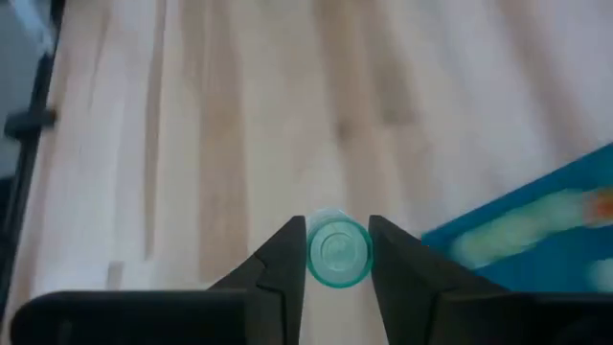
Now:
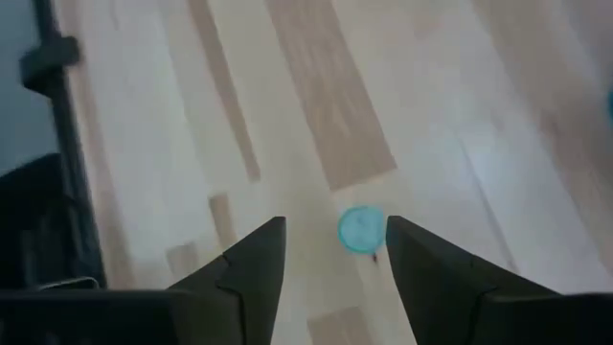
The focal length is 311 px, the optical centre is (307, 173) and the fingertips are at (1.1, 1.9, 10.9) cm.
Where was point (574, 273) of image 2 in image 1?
out of view
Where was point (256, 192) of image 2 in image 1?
[145, 269]
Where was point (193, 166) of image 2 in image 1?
[107, 234]
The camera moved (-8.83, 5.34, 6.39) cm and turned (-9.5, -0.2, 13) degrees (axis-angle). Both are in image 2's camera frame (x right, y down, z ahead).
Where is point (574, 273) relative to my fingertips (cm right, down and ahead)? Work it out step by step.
Match in image 1: out of view, so can't triangulate
Depth: about 17.6 cm
Right of the camera: about 15.3 cm
Down from the camera: about 5.7 cm
From the fingertips = (right, down, depth) - fingertips = (15.3, 5.7, 17.6) - (1.1, 1.9, 10.9) = (14.2, 3.8, 6.7) cm
Between the fingers? no
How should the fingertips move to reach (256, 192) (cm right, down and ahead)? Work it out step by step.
Match in image 1: (145, 269)
Lens distortion: small
With the camera's turn undone = (145, 269) rotated by (9.5, 0.2, -13) degrees = (172, 247)
Parallax in x = 172 - 256 = -84 px
Pixels from centre = 172 - 307 = -135 px
Depth = (focal length * move right - pixels from centre * move ahead) / parallax = (311 * (-8.83) - (-135) * 6.39) / (-84) = (-2746.13 - (-862.65)) / (-84) = -1883.48 / (-84) = 22.4 cm
Right of the camera = (x - centre x) * depth / focal length = (256 - 307) * 22.4 / 311 = -3.7 cm
Down from the camera = (y - centre y) * depth / focal length = (192 - 173) * 22.4 / 311 = 1.4 cm
From the fingertips = (right, down, depth) - fingertips = (-3.7, 1.4, 22.4) - (1.1, 1.9, 10.9) = (-4.8, -0.5, 11.5) cm
Between the fingers? no
